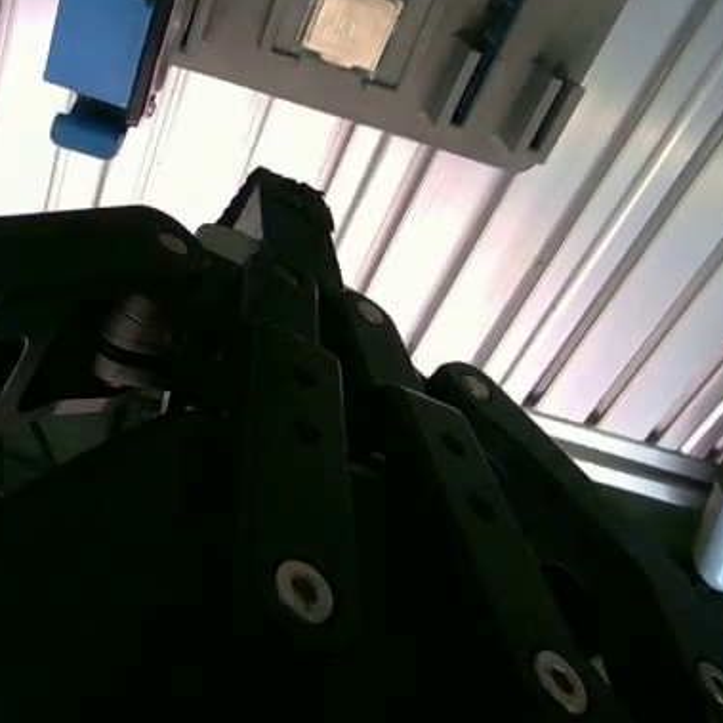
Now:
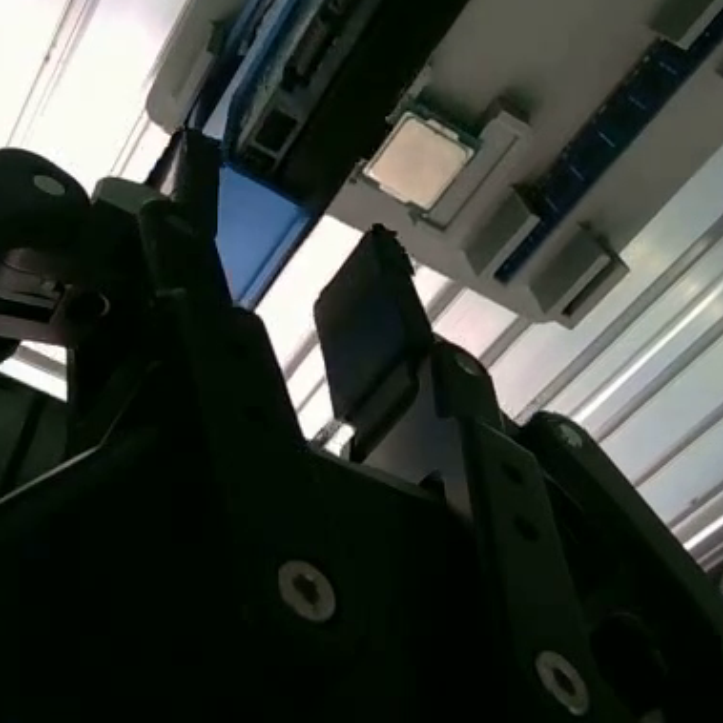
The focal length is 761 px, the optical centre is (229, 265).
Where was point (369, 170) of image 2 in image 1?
[307, 42]
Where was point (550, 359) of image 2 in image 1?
[544, 210]
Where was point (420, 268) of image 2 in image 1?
[389, 138]
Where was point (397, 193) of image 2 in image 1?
[340, 60]
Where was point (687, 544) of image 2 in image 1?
out of view
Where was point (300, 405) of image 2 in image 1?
hidden
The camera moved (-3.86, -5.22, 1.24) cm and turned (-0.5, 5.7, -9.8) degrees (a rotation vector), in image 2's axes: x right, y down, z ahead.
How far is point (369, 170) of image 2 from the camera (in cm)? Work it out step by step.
Match in image 1: (307, 42)
Lens distortion: small
Without the rotation = (307, 42) rotated by (0.5, -5.7, 9.8) degrees = (269, 47)
Shift in y = 47 - 170 = -123 px
Pixels from centre = 47 - 265 = -218 px
Depth = (focal length × move down - pixels from centre × move ahead) / shift = (761 × (-5.22) - (-218) × 1.24) / (-123) = (-3972.42 - (-270.32)) / (-123) = -3702.1 / (-123) = 30.1 cm
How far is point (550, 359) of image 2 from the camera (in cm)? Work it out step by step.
Match in image 1: (544, 210)
Lens distortion: small
Without the rotation = (544, 210) rotated by (0.5, -5.7, 9.8) degrees = (464, 252)
Shift in y = 252 - 359 = -107 px
Pixels from centre = 252 - 265 = -13 px
Depth = (focal length × move down - pixels from centre × move ahead) / shift = (761 × (-5.22) - (-13) × 1.24) / (-107) = (-3972.42 - (-16.12)) / (-107) = -3956.3 / (-107) = 37.0 cm
